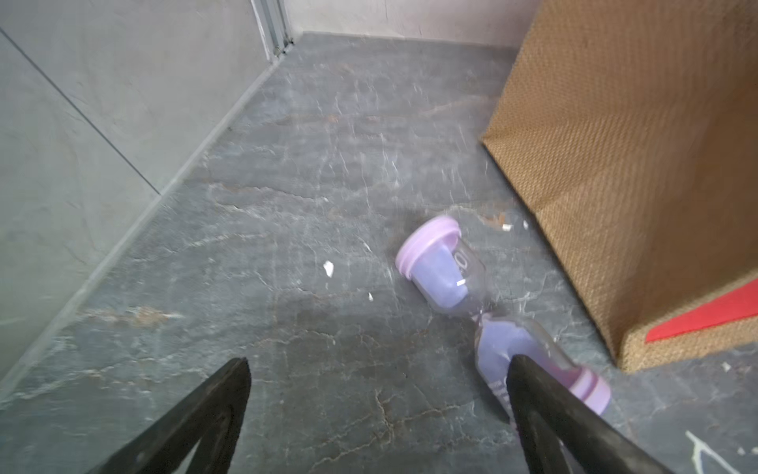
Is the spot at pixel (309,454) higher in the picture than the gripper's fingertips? No.
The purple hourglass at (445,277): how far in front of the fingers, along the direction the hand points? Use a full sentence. For the fingertips to be even with the purple hourglass at (445,277), the arm must advance 5.5cm.
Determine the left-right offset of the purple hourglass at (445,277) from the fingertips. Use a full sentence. The off-center distance of the purple hourglass at (445,277) from the gripper centerline is 3.7cm to the right.
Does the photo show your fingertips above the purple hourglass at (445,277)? No.
